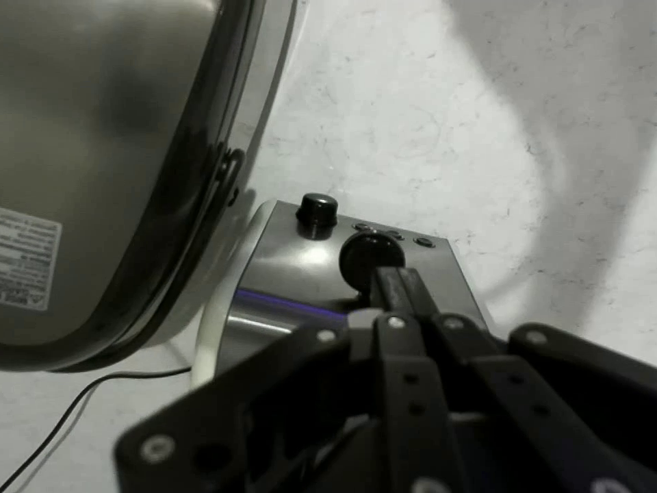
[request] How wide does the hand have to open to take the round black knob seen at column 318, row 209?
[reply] 1.1 in
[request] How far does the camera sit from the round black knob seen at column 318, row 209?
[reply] 13.1 in
